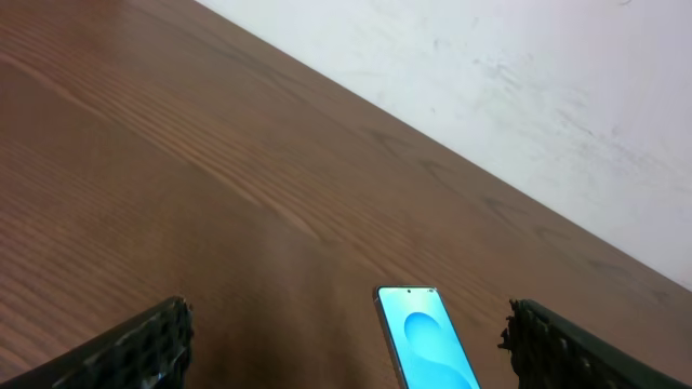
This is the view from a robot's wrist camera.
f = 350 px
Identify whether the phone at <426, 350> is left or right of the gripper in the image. Right.
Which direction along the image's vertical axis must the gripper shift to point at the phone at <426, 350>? Down.
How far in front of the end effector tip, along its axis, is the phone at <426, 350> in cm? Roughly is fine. 13 centimeters.
